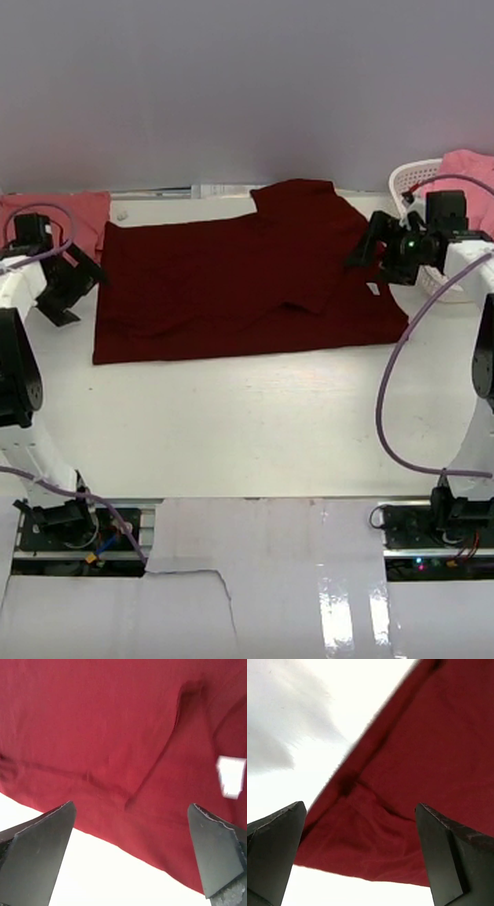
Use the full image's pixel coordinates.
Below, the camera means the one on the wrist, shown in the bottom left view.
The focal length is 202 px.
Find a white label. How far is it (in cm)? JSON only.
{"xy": [230, 776], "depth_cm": 19.1}
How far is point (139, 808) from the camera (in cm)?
26.9
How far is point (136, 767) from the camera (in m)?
0.26
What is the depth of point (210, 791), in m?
0.21
